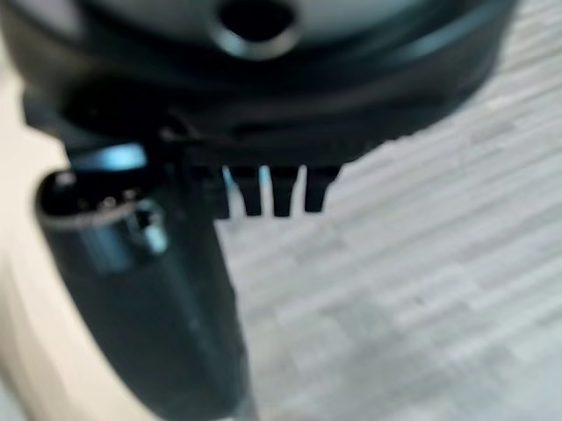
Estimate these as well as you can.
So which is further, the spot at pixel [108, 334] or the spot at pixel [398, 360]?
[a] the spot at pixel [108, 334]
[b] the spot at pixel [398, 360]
b
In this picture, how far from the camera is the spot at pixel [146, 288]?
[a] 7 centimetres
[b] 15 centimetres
a
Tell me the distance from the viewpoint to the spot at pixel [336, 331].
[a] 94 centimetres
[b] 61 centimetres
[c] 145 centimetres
b
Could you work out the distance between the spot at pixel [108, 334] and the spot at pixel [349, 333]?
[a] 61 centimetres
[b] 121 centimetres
a
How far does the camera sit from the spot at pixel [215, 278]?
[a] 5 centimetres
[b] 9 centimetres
b
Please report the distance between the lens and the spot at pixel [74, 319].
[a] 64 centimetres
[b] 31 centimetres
b
